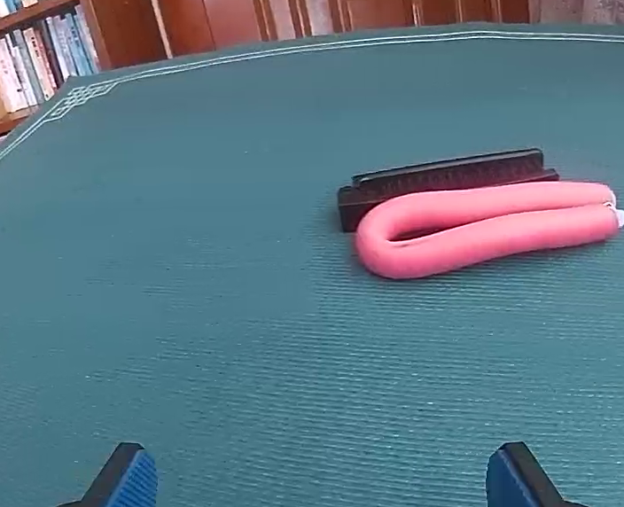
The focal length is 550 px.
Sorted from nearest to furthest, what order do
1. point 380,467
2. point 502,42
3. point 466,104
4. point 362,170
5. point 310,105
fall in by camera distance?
point 380,467, point 362,170, point 466,104, point 310,105, point 502,42

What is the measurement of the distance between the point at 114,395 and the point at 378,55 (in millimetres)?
348

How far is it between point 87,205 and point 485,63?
0.995 ft

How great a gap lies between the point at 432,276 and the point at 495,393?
2.41 inches

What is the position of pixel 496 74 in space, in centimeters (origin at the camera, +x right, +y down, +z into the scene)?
(13.3, -13.3, 36.7)

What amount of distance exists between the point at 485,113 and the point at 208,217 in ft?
0.58

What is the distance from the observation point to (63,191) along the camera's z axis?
0.35 m

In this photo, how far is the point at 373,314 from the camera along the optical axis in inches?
8.02

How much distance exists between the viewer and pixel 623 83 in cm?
33.0

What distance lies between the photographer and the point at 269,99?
39.6 centimetres

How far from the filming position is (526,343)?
0.583 ft

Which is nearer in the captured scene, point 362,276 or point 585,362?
point 585,362

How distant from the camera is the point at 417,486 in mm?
145

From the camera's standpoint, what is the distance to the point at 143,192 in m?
0.32

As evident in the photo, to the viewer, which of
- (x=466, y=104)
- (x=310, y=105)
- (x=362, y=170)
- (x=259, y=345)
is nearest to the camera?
(x=259, y=345)

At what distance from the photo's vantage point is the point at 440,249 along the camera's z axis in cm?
20.1

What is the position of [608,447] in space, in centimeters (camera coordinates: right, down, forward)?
(9.0, 5.6, 13.9)

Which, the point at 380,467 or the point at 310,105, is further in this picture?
the point at 310,105

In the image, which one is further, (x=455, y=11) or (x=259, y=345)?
(x=455, y=11)

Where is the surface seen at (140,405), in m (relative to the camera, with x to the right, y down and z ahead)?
(-0.064, 0.056, 0.190)

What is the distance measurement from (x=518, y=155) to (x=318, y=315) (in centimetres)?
12.3

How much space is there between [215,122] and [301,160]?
0.10 m

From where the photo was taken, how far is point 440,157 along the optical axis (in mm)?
285
